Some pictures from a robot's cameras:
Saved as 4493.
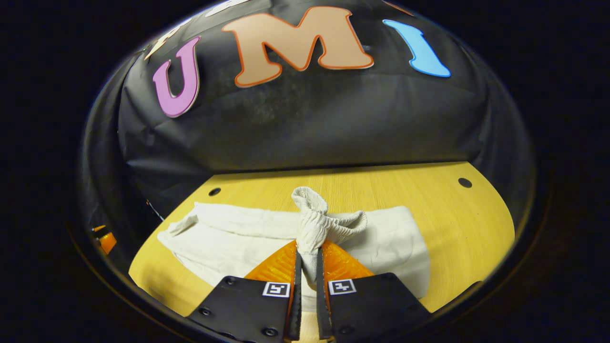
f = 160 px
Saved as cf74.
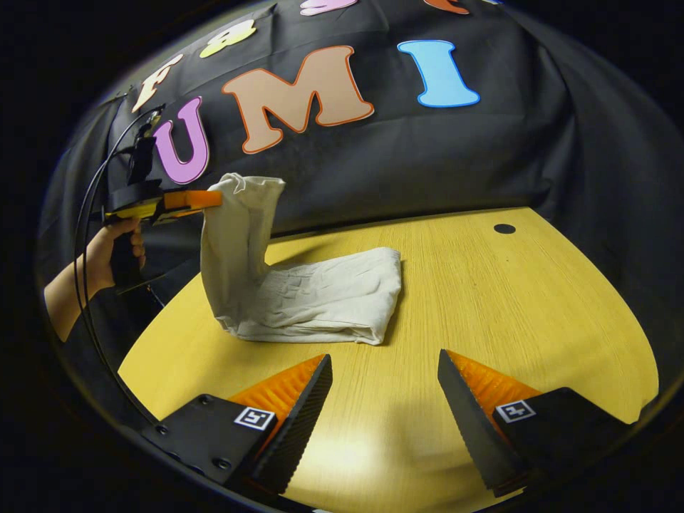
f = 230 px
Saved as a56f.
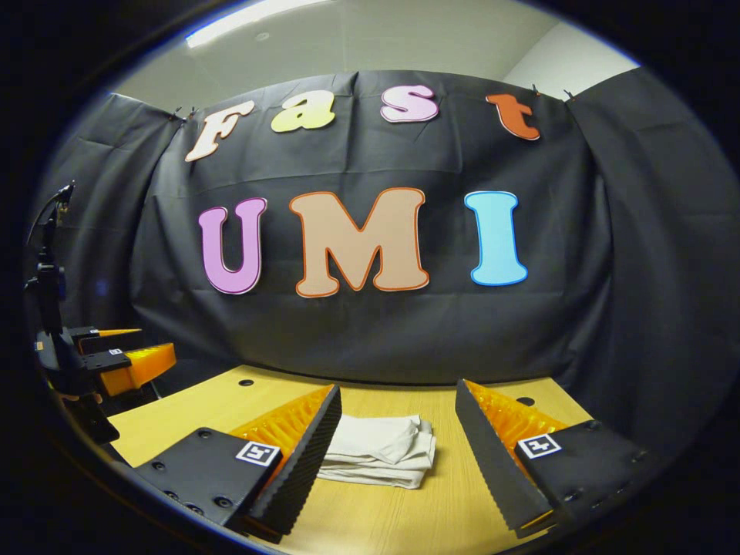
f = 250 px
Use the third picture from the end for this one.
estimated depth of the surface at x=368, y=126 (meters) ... 0.340
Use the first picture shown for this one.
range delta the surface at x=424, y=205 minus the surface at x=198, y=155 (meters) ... -0.163
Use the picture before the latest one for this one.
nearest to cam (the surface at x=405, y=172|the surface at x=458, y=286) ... surface at x=458, y=286
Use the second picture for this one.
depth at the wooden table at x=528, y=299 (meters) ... 0.252
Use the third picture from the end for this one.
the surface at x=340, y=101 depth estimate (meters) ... 0.302
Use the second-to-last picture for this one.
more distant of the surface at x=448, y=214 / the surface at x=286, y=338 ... surface at x=448, y=214
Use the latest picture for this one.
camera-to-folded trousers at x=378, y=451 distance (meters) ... 0.361
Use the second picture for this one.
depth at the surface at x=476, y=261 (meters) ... 0.376
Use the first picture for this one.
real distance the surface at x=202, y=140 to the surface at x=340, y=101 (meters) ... 0.416
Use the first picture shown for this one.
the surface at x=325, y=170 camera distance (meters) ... 0.464
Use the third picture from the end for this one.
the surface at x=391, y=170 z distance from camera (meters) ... 0.414
